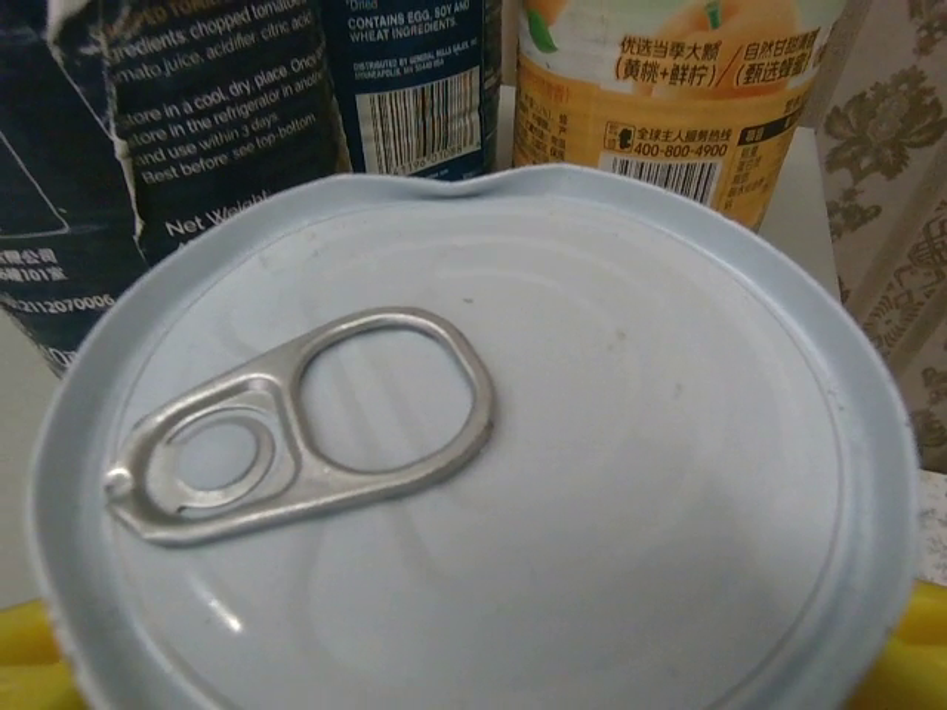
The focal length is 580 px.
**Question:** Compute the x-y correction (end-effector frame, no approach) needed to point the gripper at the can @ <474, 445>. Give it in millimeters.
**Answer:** Left 2 mm / up 29 mm

